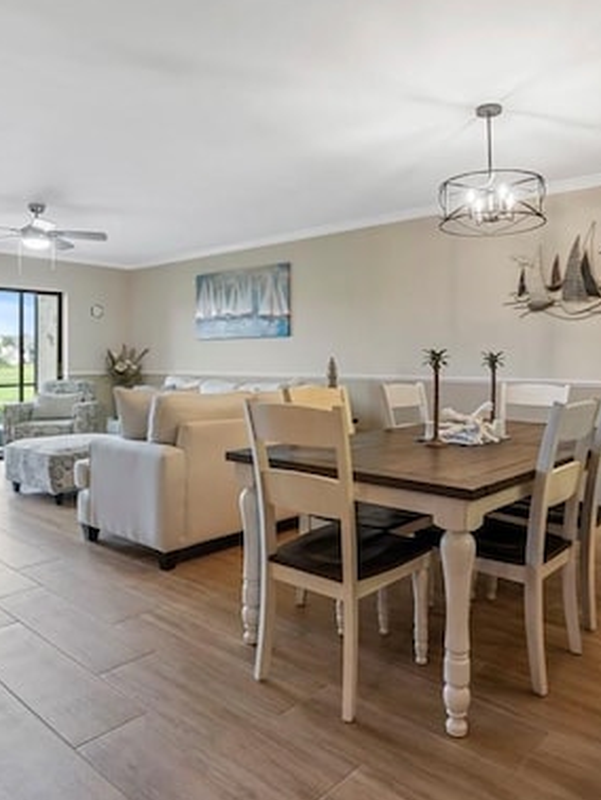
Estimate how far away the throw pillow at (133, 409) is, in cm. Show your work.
Endpoints: (136, 386), (136, 440)
Physical size ≈ 32.5 cm
Size in pixels = 440 − 386 = 54 px
Focal length ≈ 600 px
Distance = focal length × physical size ÷ size in pixels = 600 × 32.5 ÷ 54 = 361.1 cm
